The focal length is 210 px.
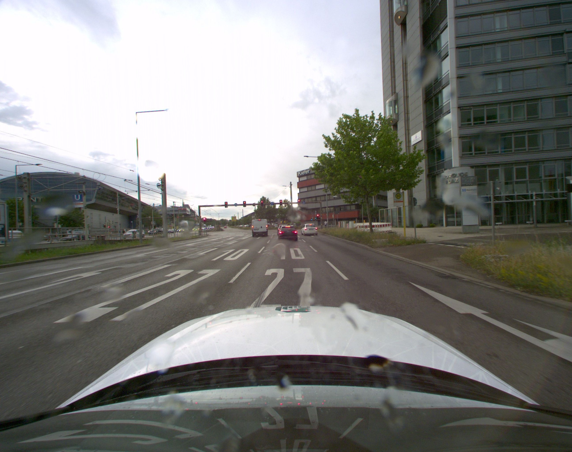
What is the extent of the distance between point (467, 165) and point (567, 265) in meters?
25.0

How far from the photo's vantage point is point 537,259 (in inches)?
202

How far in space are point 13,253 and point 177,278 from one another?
38.2 ft

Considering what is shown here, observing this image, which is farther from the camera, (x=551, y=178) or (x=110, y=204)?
(x=110, y=204)

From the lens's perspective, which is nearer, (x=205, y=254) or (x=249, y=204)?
(x=205, y=254)

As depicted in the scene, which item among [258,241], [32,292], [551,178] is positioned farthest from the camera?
[551,178]

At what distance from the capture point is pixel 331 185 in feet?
58.8

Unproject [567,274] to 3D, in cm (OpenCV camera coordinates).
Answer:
(584, 104, 451)

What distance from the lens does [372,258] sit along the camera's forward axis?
9.07 metres

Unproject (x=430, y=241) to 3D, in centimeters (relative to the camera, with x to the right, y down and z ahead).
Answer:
(908, 104, 1386)

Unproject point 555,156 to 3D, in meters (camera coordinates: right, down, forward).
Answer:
(29.21, -7.39, 23.55)

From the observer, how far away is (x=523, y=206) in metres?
28.8

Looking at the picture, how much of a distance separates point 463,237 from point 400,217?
72.3 feet

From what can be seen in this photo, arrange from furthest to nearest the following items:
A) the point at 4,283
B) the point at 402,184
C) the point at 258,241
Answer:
the point at 258,241, the point at 402,184, the point at 4,283

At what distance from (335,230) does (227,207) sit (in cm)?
2145

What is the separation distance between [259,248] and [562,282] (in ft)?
38.2

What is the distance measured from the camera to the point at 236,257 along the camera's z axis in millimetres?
9987

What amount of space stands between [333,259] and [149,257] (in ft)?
28.8

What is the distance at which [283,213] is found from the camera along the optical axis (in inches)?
2466

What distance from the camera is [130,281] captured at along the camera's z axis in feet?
19.6

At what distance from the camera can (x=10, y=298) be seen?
468cm

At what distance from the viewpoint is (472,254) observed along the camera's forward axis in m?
7.04

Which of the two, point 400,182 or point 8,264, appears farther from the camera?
point 400,182
